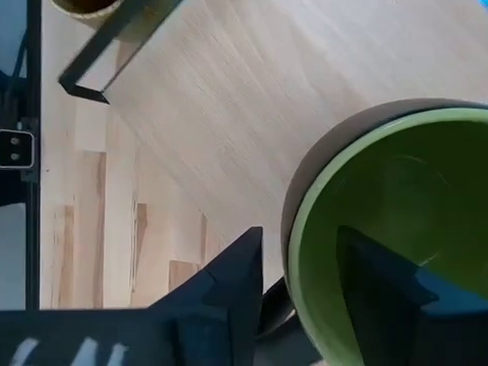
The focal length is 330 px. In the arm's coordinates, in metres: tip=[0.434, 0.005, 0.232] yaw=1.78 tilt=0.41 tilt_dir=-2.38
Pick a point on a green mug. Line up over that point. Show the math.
Green mug: pixel (452, 178)
Where the gripper would land: (305, 239)
Offset right in the image ≈ 0.054 m
Offset up in the image ≈ 0.020 m
Image right, in the arm's axes = (cos(yaw), sin(yaw)) = (cos(1.78), sin(1.78)) = (-0.208, 0.978)
Image up, in the arm's axes = (-sin(yaw), cos(yaw)) = (-0.978, -0.208)
Move = offset right × image right + offset up × image up = 0.054 × (-0.208, 0.978) + 0.020 × (-0.978, -0.208) = (-0.031, 0.049) m
New position = tip + move = (0.434, 0.005) + (-0.031, 0.049) = (0.403, 0.054) m
Length of the move = √((-0.031)² + 0.049²) = 0.058 m
Already lined up (within 0.02 m)? 0.058 ≥ 0.02, so no
